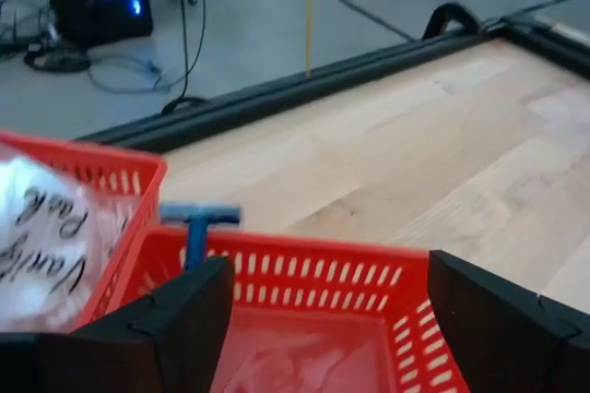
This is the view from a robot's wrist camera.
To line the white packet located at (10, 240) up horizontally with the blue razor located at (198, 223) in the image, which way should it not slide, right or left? left
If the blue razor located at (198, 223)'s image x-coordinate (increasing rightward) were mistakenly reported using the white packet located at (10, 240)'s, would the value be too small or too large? too small
